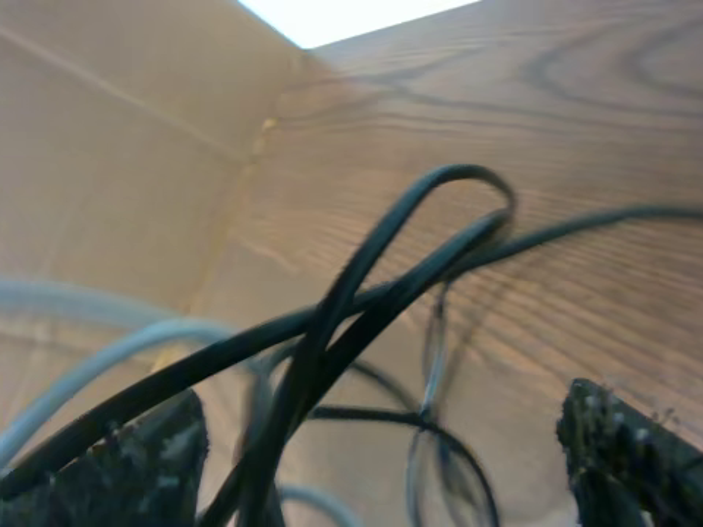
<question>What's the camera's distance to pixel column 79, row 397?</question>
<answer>0.758 metres.</answer>
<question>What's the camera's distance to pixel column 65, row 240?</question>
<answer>0.702 metres.</answer>
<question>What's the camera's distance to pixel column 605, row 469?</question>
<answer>0.079 metres.</answer>
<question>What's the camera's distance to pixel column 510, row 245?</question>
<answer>0.369 metres.</answer>
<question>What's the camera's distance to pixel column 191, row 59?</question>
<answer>0.741 metres.</answer>
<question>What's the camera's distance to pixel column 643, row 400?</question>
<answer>0.263 metres.</answer>
